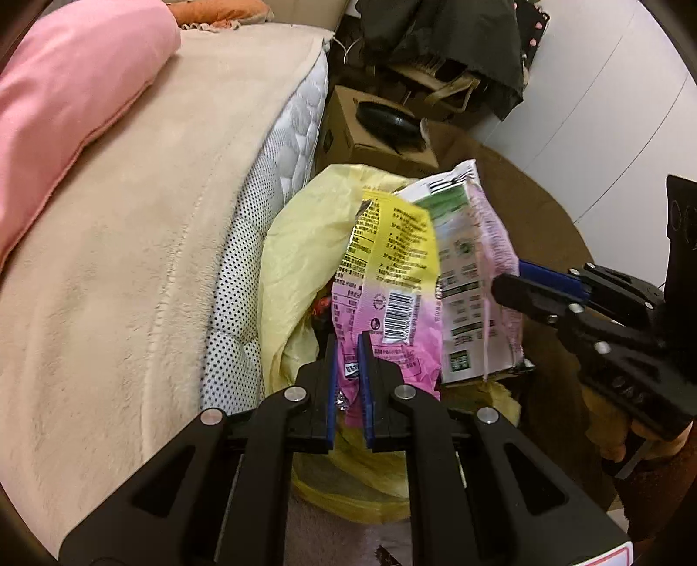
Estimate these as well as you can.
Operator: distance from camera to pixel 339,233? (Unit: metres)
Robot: Approximately 0.151 metres.
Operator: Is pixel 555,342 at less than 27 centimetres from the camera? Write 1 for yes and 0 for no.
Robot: 1
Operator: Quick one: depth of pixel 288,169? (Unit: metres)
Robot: Its depth is about 0.222 metres.
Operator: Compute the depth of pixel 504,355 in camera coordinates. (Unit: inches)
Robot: It's about 5.3 inches away.
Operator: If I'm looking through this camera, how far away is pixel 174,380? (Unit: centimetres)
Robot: It's 8.7 centimetres away.
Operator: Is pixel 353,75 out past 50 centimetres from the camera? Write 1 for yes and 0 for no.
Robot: 1
